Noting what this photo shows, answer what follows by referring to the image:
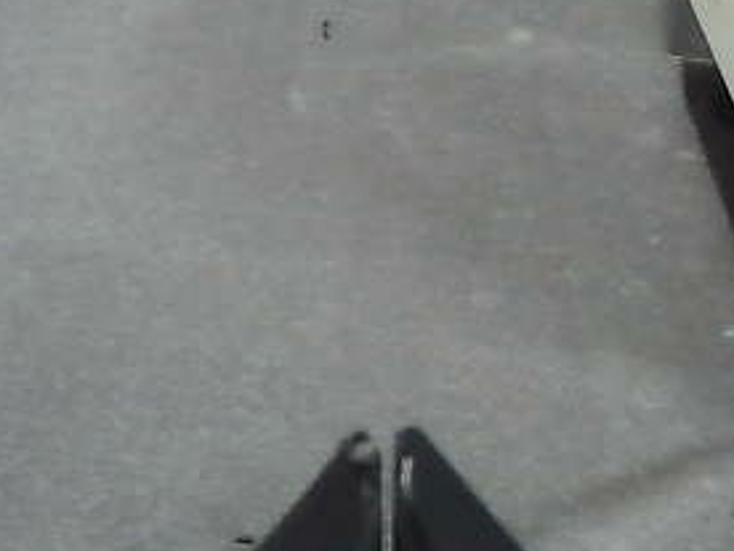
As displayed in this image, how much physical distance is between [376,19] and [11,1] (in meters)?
0.139

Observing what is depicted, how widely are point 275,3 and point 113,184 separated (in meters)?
0.143

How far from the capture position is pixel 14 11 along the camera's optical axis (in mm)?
448

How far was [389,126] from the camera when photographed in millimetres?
408

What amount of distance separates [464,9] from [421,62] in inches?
2.10

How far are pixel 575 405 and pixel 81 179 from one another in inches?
6.42

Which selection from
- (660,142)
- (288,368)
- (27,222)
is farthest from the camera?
(660,142)

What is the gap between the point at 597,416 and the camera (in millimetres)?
305

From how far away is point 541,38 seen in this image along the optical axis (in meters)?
0.472

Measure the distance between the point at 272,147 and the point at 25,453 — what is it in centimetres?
14.6

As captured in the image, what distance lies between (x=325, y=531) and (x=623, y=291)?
26.0 cm

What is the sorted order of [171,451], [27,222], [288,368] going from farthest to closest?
[27,222], [288,368], [171,451]

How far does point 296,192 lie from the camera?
0.370 metres

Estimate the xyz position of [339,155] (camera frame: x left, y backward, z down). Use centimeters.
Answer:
(0.9, -38.9, -3.9)

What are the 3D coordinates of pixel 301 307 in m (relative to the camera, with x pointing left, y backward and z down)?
(0.018, -0.327, 0.009)

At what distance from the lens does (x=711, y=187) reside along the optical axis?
0.395 m

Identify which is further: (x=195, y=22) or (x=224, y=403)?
(x=195, y=22)

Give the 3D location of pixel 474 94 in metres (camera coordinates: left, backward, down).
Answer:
(-0.039, -0.431, -0.065)

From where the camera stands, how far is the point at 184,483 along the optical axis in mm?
276

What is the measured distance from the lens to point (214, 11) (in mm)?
464

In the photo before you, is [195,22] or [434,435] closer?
[434,435]

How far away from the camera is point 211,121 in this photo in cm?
40.0

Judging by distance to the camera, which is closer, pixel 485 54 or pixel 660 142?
pixel 660 142
